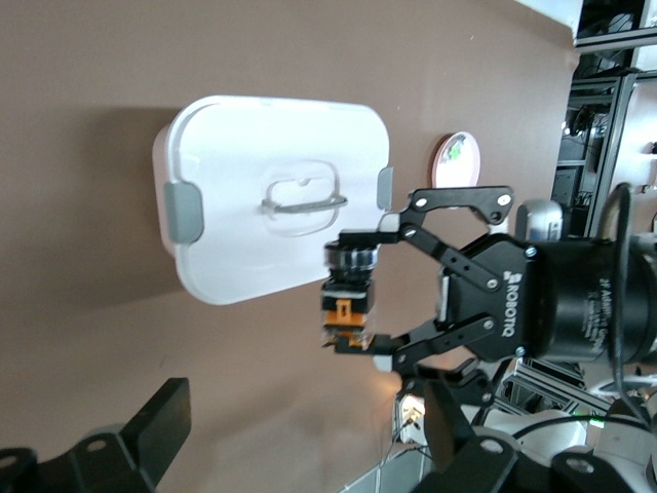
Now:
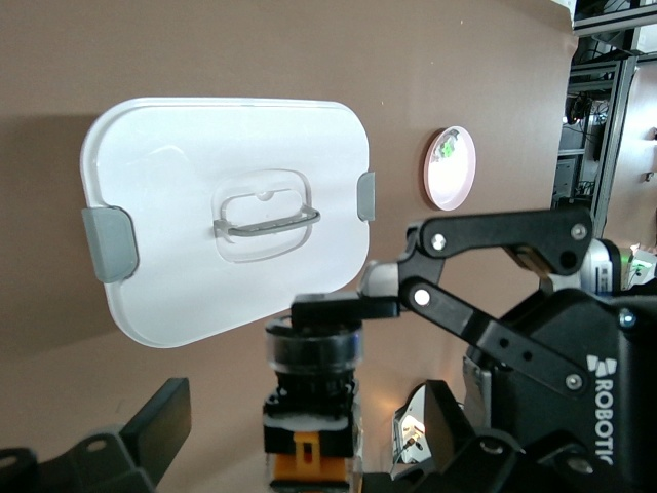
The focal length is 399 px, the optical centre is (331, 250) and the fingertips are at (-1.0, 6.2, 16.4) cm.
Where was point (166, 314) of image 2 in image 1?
[221, 275]
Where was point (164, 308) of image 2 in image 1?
[220, 270]
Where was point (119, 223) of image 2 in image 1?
[192, 196]
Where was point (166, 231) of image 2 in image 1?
[226, 205]
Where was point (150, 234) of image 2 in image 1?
[213, 207]
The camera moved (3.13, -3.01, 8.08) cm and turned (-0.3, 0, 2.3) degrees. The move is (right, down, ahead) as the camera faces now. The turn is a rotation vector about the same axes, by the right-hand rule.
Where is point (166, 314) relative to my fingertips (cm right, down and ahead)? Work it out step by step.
Same point in image 1: (221, 275)
Lens distortion: small
Corrected for the turn = (221, 275) rotated by (0.3, 0, -2.3) degrees = (222, 277)
Parallax in x = 222 − 166 = 56 px
Pixels from centre = 222 − 331 = -109 px
Depth = (focal length × move right − pixels from centre × move ahead) ÷ parallax = (399 × 3.13 − (-109) × 8.08) ÷ 56 = (1248.87 − (-880.72)) ÷ 56 = 2129.59 ÷ 56 = 38.0 cm
Right of the camera = (x − centre x) × depth ÷ focal length = (166 − 331) × 38.0 ÷ 399 = -15.7 cm
Down from the camera = (y − centre y) × depth ÷ focal length = (314 − 250) × 38.0 ÷ 399 = 6.1 cm
From the fingertips = (right, down, depth) − fingertips = (-15.7, 6.1, 38.0) − (-1.0, 6.2, 16.4) = (-14.7, -0.1, 21.6) cm
Between the fingers? no
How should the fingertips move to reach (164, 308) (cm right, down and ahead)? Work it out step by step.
Same point in image 1: (220, 270)
Lens distortion: small
Corrected for the turn = (220, 270) rotated by (0.3, 0, -2.3) degrees = (221, 272)
Parallax in x = 221 − 164 = 57 px
Pixels from centre = 221 − 331 = -110 px
Depth = (focal length × move right − pixels from centre × move ahead) ÷ parallax = (399 × 3.13 − (-110) × 8.08) ÷ 57 = (1248.87 − (-888.8)) ÷ 57 = 2137.67 ÷ 57 = 37.5 cm
Right of the camera = (x − centre x) × depth ÷ focal length = (164 − 331) × 37.5 ÷ 399 = -15.7 cm
Down from the camera = (y − centre y) × depth ÷ focal length = (308 − 250) × 37.5 ÷ 399 = 5.5 cm
From the fingertips = (right, down, depth) − fingertips = (-15.7, 5.5, 37.5) − (-1.0, 6.2, 16.4) = (-14.7, -0.7, 21.1) cm
Between the fingers? no
